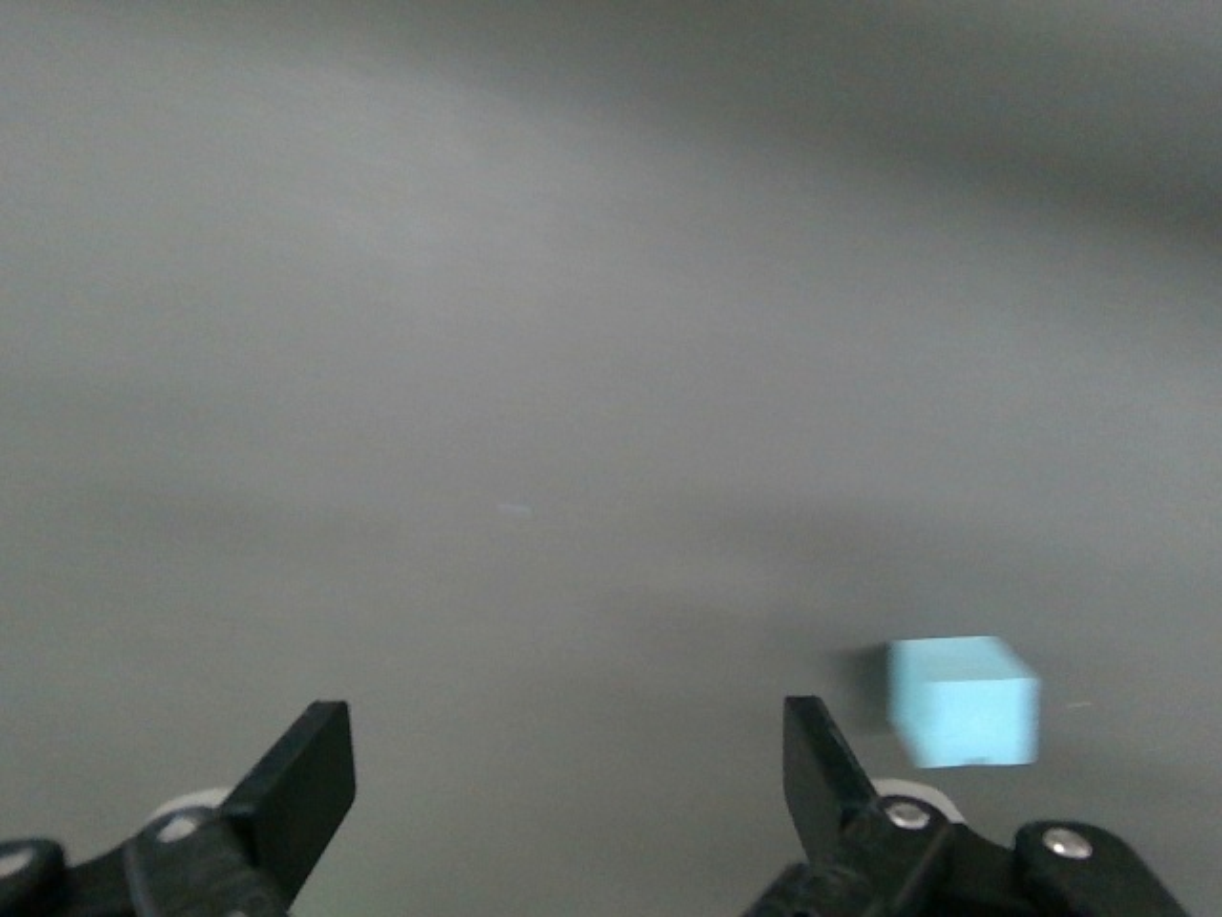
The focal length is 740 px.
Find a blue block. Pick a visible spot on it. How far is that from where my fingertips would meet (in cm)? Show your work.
Where the fingertips would meet: at (570, 746), depth ≈ 16.4 cm
Blue block: at (965, 696), depth ≈ 43.7 cm
Ahead = object depth - fingertip depth = 43.7 - 16.4 = 27.3 cm
Right of the fingertips ≈ 21.7 cm
Down from the fingertips ≈ 7.4 cm
Straight-line distance = √(ahead² + right² + down²) = √(27.3² + 21.7² + 7.4²) = 35.7 cm
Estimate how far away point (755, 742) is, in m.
0.515
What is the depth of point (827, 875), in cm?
8.7
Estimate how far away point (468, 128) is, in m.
0.448
